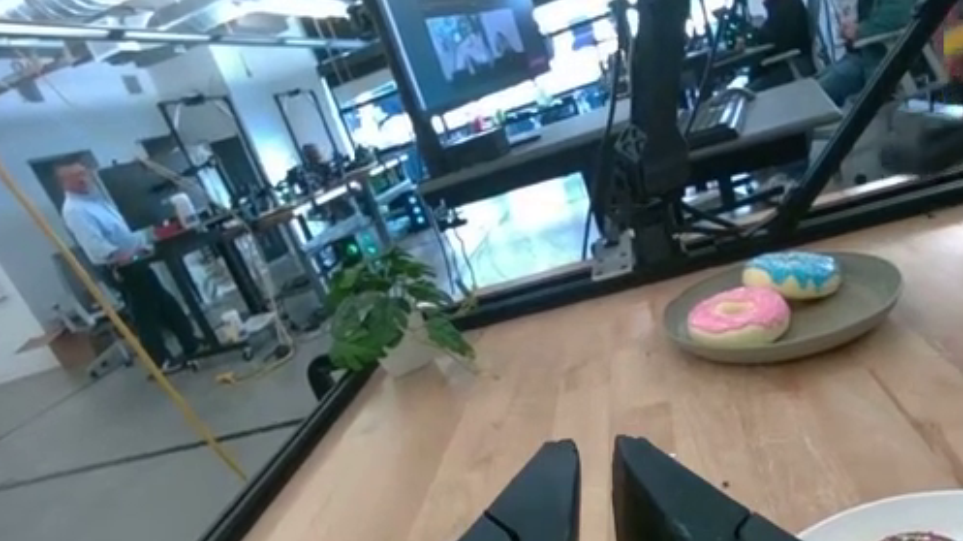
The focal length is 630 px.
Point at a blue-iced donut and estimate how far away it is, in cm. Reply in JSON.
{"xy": [799, 272], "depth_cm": 50.2}
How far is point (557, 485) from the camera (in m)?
0.084
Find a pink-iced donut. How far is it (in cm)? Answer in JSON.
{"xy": [743, 318], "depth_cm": 47.8}
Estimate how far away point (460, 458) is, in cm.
47.4
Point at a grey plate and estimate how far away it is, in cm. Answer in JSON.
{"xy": [832, 318], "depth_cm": 47.6}
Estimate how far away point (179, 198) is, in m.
3.655
